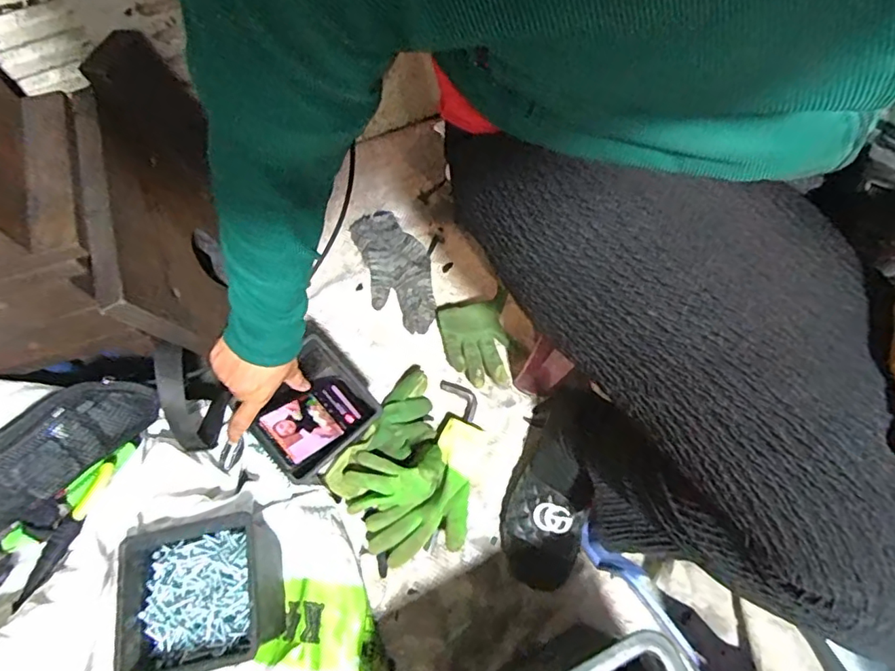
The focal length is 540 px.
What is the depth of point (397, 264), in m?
0.770
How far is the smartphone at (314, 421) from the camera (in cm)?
65.7
